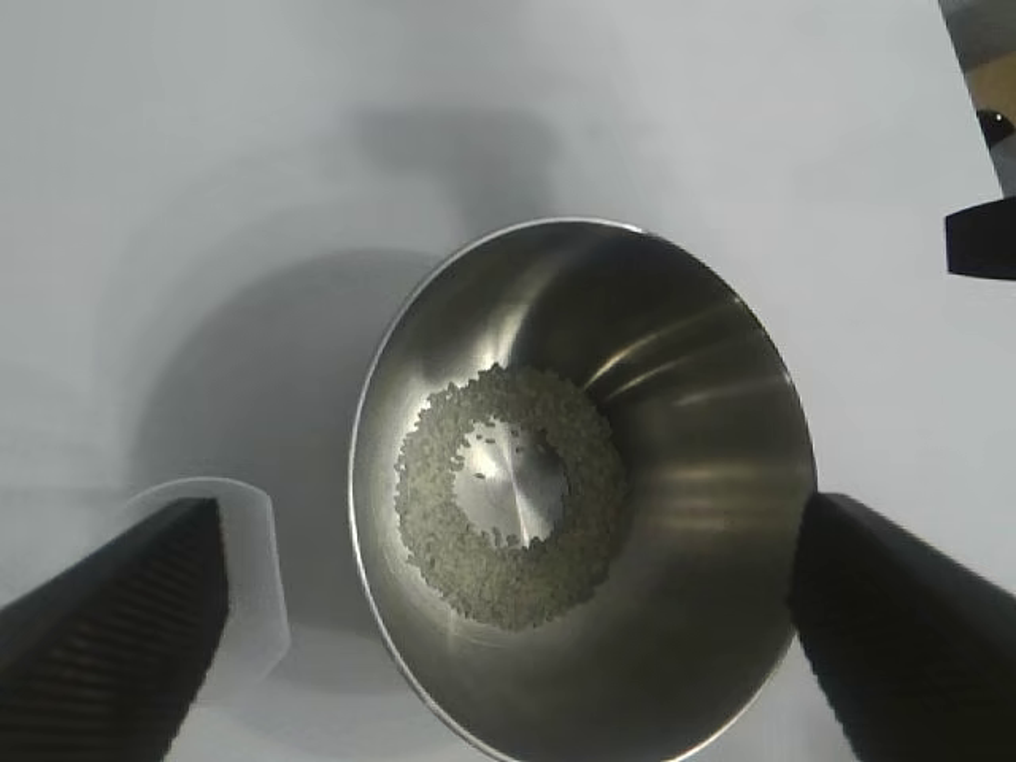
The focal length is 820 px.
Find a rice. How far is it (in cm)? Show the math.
Pixel: (510, 586)
Endpoints: (471, 380), (550, 618)
Size in the image = √((550 - 471)² + (618 - 380)²) = 251 px
Actual size ≈ 11.9 cm
Depth = focal length × actual size / size in the image = 820 × 11.9 / 251 = 38.9 cm
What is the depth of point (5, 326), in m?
0.316
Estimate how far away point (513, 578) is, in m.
0.387
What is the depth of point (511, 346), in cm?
40.0
